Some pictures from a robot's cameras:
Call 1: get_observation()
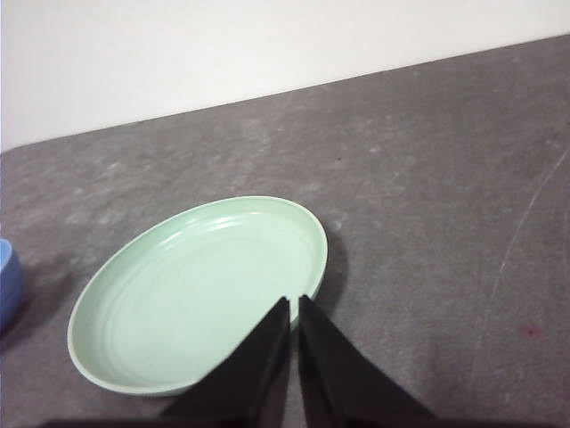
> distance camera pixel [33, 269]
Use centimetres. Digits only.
43.0
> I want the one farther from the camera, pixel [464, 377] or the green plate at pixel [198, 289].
green plate at pixel [198, 289]
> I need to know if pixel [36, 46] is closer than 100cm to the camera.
yes
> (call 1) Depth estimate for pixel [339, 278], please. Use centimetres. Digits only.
30.0
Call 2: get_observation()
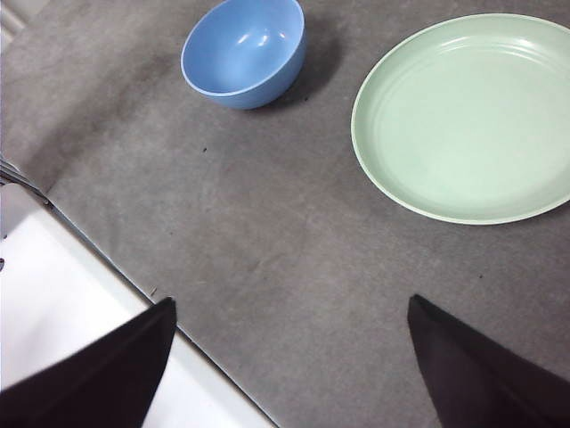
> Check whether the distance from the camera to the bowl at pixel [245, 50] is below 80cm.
yes
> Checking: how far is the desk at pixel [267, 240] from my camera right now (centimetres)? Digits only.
36.8
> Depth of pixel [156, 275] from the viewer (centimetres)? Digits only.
39.3
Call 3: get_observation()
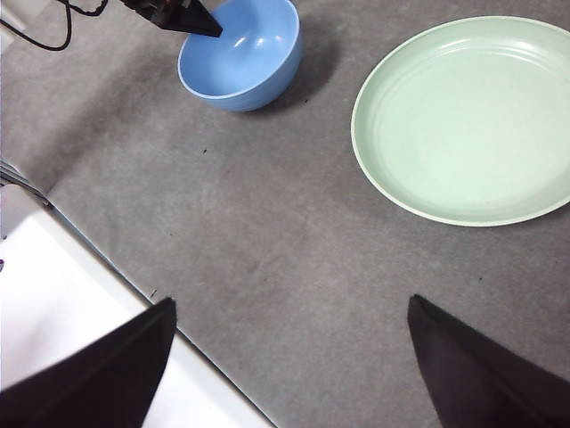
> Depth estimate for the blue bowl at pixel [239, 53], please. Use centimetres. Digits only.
46.7
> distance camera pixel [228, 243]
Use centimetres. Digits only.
38.1
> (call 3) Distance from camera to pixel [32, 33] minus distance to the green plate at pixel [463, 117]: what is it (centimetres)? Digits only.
31.0
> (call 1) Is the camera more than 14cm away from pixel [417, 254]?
yes
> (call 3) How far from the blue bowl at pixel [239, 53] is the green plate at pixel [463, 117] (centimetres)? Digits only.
26.0
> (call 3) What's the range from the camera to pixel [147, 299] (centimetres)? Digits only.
38.7
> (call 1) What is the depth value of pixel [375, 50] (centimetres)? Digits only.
66.0
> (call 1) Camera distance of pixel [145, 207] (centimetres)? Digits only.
48.7
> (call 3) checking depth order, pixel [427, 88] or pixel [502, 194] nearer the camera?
pixel [502, 194]
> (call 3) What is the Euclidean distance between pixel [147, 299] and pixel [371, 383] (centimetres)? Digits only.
22.2
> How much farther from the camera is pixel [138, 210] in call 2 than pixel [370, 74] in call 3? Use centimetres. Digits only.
6.3
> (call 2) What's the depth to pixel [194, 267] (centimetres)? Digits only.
38.2
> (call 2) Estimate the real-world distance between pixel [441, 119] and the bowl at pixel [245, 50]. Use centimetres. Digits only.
23.9
